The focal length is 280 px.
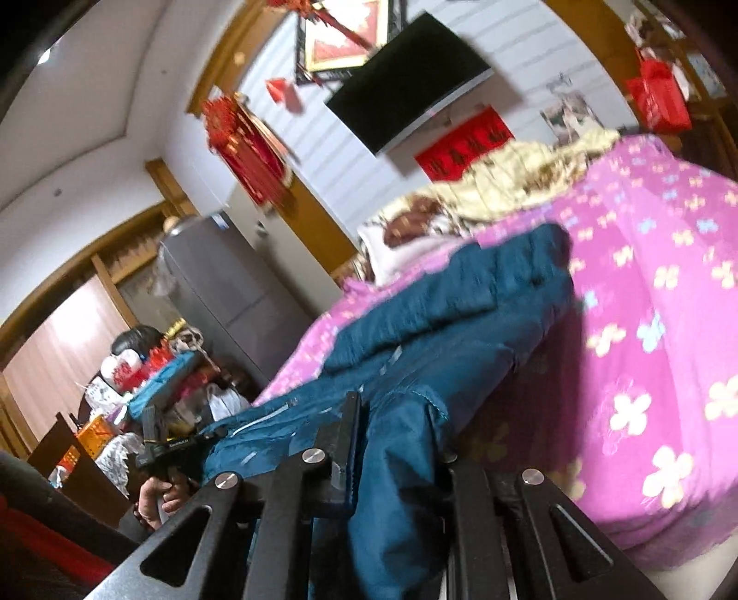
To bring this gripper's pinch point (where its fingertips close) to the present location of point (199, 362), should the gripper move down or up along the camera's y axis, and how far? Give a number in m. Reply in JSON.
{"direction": "down", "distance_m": 0.150}

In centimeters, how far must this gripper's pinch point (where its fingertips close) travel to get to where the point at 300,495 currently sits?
6.9

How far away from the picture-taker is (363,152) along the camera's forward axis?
1.330 m

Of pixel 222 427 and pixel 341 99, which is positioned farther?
pixel 341 99

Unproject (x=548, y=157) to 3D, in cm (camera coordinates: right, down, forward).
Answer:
(66.7, -64.2, 77.5)

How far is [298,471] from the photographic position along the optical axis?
0.239 feet

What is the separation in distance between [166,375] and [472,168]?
1.756m

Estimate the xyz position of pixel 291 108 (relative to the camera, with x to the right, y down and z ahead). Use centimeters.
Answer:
(-48.2, -132.3, 129.6)

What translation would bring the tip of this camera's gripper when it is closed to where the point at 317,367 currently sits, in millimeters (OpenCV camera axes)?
(-153, 77, 665)

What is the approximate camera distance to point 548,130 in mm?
842

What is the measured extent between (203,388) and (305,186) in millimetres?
1330

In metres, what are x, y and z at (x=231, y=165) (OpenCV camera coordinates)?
(-1.011, -1.173, 1.636)

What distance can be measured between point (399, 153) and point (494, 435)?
1431 millimetres

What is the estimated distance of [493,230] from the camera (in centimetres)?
74.4

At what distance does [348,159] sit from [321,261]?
2.435ft

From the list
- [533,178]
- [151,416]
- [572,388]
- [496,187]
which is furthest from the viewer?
[496,187]

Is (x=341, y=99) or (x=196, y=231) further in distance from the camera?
(x=196, y=231)

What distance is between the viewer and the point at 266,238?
203.0 cm

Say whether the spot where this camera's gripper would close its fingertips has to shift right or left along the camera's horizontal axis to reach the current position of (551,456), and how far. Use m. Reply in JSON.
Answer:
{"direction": "right", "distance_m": 0.126}

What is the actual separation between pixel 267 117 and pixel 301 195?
24.37 inches

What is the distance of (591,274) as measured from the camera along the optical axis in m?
0.281

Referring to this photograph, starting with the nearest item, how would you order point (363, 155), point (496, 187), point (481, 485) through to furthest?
point (481, 485) < point (496, 187) < point (363, 155)

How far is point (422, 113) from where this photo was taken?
3.220 feet

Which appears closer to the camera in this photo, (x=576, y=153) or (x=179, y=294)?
(x=576, y=153)

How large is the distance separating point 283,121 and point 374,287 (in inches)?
48.87

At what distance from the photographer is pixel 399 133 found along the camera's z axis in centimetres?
109.0

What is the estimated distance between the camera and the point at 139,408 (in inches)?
39.26
